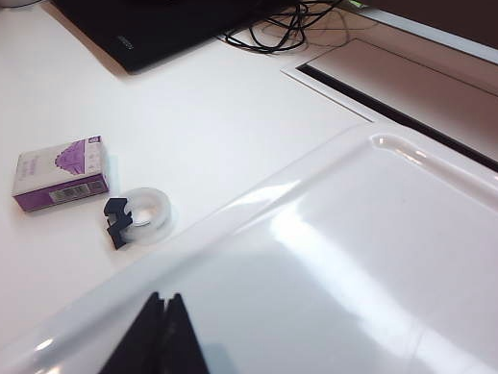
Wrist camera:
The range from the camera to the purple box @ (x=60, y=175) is 14.3 inches.
